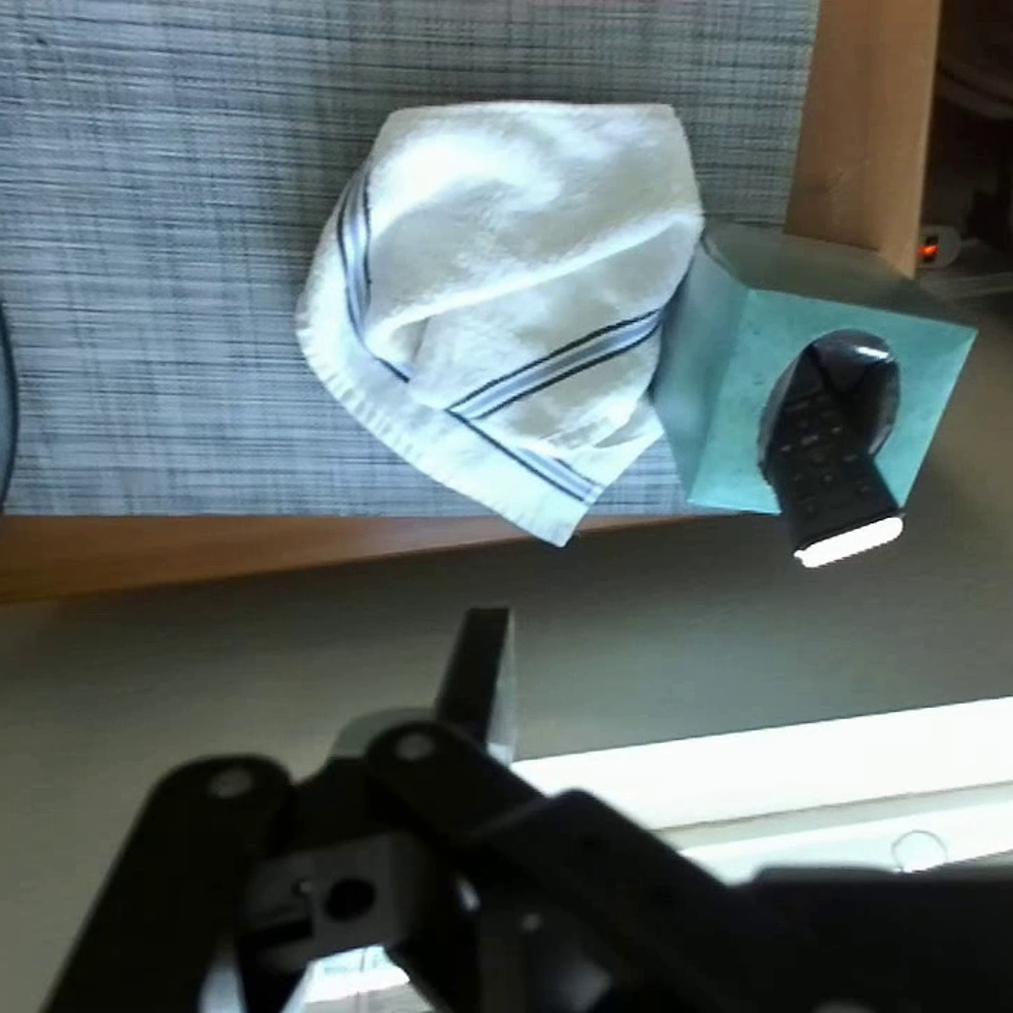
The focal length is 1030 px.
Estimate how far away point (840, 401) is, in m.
0.51
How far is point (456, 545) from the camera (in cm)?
65.8
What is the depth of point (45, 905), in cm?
54.9
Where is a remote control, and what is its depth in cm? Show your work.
Position in the image: (832, 472)
Edge pixels: (786, 390), (857, 552)
Size in the image = sqrt((857 - 786)^2 + (552 - 390)^2) = 177 px
True size ≈ 8.7 cm
Depth = focal length * true size / size in the image = 1030 * 8.7 / 177 = 50.6 cm
